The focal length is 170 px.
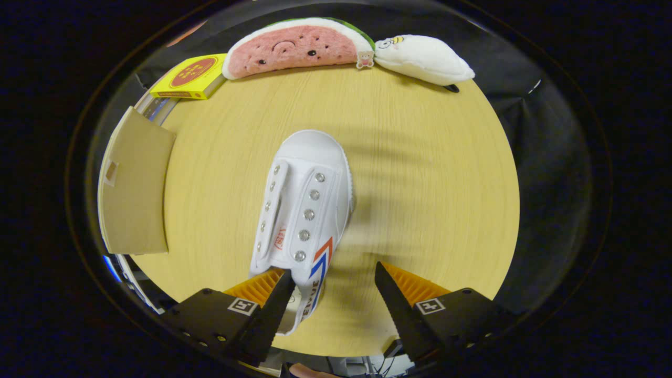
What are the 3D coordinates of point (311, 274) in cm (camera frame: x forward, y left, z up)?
(11.1, 2.2, -7.2)

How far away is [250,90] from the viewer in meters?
0.22

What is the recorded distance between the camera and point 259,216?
17.3cm

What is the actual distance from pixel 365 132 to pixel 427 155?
0.285ft

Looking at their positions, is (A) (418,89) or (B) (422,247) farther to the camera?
(A) (418,89)

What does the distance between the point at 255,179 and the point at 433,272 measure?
251mm

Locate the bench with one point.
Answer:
(420,184)

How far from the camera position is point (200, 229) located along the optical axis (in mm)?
167

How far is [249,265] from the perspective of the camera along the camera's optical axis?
159 mm

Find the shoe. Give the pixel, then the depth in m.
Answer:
(304, 210), 0.119 m

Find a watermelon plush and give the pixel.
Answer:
(296, 47)

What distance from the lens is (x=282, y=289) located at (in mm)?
94

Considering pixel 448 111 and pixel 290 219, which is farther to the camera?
pixel 448 111

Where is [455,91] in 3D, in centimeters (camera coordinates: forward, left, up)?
(23.1, -24.8, 24.8)

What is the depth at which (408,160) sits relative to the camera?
0.626 feet

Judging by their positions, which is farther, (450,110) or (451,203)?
(450,110)

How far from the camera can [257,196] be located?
0.18m

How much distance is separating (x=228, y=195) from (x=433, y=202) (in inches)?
9.95

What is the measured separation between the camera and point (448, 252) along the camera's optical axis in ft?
0.54

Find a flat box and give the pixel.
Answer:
(191, 77)

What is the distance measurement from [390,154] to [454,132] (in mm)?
133
